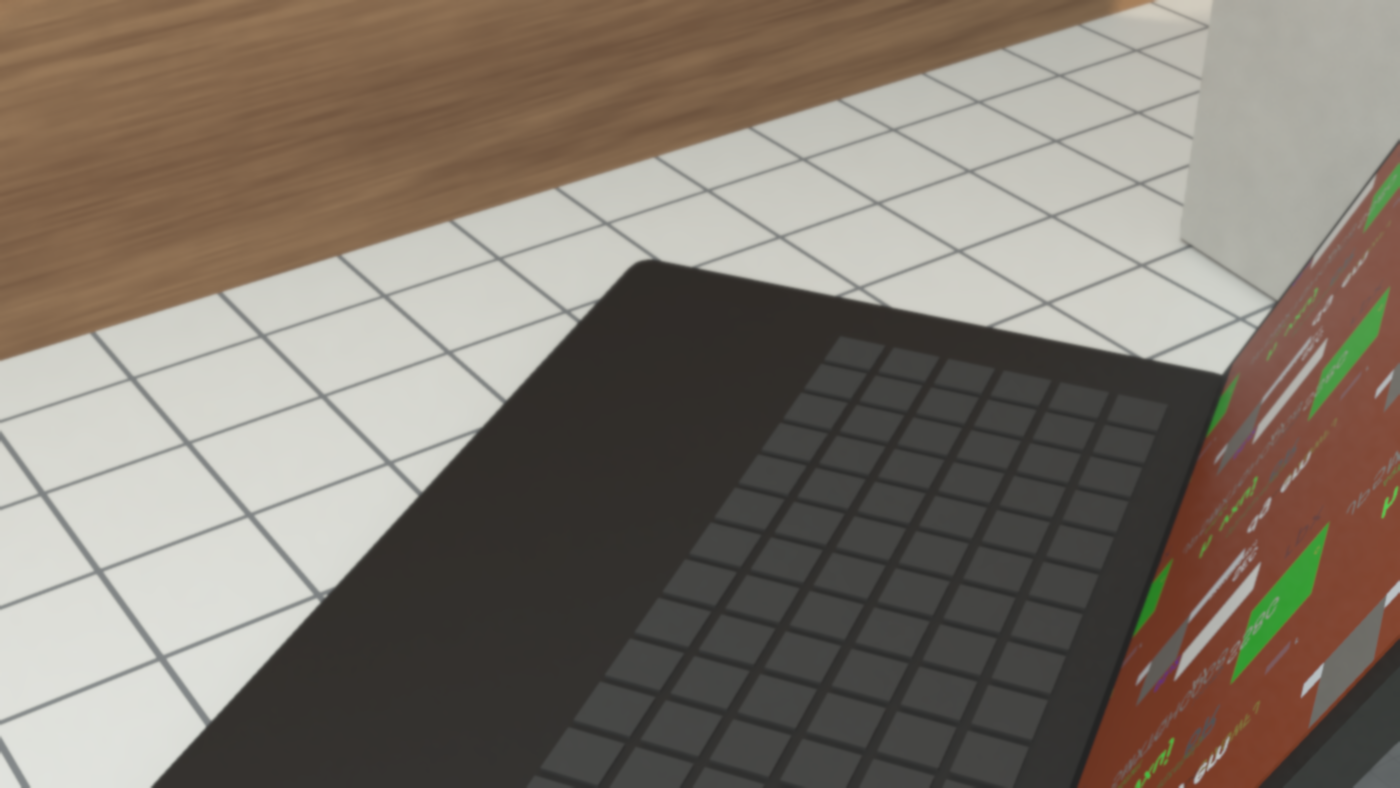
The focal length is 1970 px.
What depth would a depth sensor at the camera report for the laptop at x=877, y=559? Answer in centimeters. A rough figure will do. Number only. -> 57
what is the distance from camera to the point at x=1013, y=310 minus the distance to the point at x=379, y=528
Answer in centimeters. A rough figure will do. Number only. -> 11
What's the range from the camera to the point at x=1338, y=118? Answer in centimeters. A rough figure will do. Number only. -> 66
